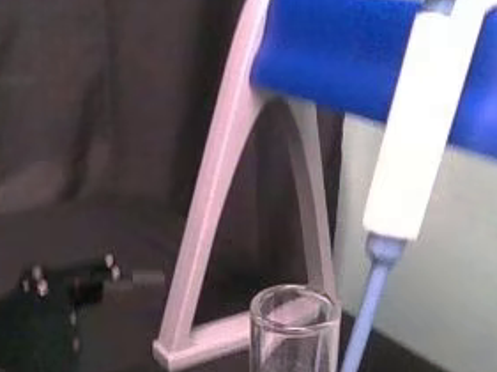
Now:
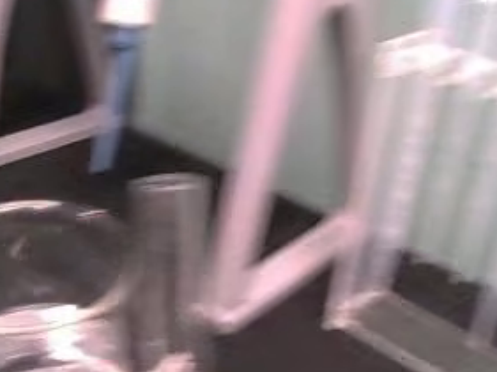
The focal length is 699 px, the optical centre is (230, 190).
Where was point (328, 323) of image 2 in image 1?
out of view
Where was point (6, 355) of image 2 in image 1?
out of view
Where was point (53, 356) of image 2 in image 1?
out of view
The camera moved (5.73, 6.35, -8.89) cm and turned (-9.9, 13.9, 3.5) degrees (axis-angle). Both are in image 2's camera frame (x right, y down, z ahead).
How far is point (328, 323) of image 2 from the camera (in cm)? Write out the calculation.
Same point in image 1: out of view, so can't triangulate
Depth by eye ≈ 45.1 cm
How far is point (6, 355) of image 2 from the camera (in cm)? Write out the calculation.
Same point in image 1: out of view, so can't triangulate
Depth by eye ≈ 25.8 cm
